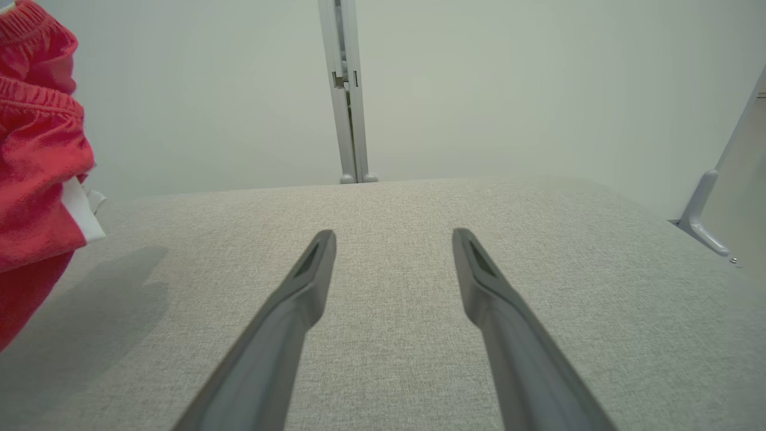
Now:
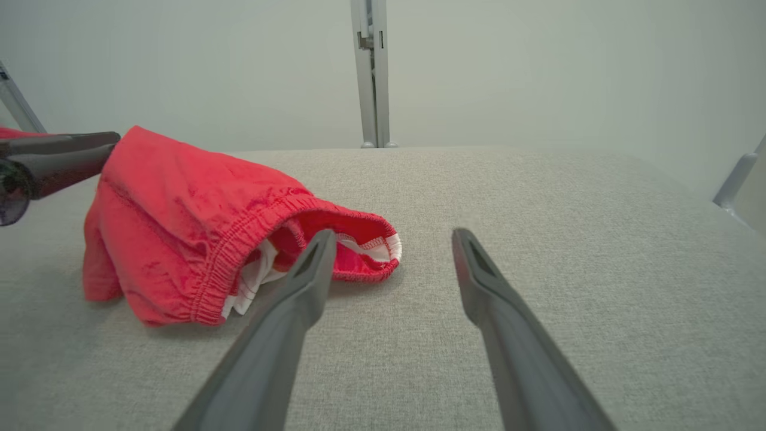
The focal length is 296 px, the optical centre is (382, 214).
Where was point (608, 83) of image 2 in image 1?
[571, 113]
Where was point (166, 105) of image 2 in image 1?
[143, 145]
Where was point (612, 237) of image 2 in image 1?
[577, 269]
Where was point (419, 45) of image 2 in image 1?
[391, 83]
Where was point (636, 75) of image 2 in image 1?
[596, 105]
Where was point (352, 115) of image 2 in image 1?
[330, 150]
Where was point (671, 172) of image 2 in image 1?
[638, 193]
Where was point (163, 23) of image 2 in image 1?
[140, 66]
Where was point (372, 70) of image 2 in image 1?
[348, 107]
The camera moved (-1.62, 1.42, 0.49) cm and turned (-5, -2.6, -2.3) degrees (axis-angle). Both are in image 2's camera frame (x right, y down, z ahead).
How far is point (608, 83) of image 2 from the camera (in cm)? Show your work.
In image 1: (571, 113)
Lens distortion: small
Without the rotation = (571, 113) rotated by (5, 2.6, 2.3) degrees = (602, 88)
Shift in x = 602 - 608 = -6 px, too small to triangulate
Depth: about 67.7 cm
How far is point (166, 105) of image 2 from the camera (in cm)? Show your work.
In image 1: (143, 145)
Lens distortion: small
Without the rotation = (143, 145) rotated by (5, 2.6, 2.3) degrees = (162, 111)
Shift in y = 111 - 105 = 6 px, too small to triangulate
Depth: about 78.0 cm
